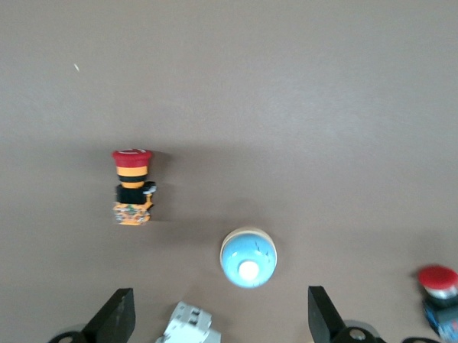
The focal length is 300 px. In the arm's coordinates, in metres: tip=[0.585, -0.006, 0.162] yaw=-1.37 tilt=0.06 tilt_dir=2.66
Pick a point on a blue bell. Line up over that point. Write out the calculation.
Blue bell: at (248, 257)
Going straight down, the gripper lands at: (234, 213)
Gap right in the image ≈ 0.016 m
Gap up in the image ≈ -0.039 m
Image right, in the arm's axes = (cos(yaw), sin(yaw)) = (cos(-1.37), sin(-1.37)) = (0.199, -0.980)
Image up, in the arm's axes = (-sin(yaw), cos(yaw)) = (0.980, 0.199)
Move = gap right · image right + gap up · image up = 0.016 · (0.199, -0.980) + (-0.039) · (0.980, 0.199) = (-0.035, -0.023) m
Target = tip + move = (0.585, -0.006) + (-0.035, -0.023) = (0.550, -0.029) m
Length of the move = √((-0.035)² + (-0.023)²) = 0.042 m
Lined up to begin with (within 0.02 m)? 0.042 ≥ 0.02, so no
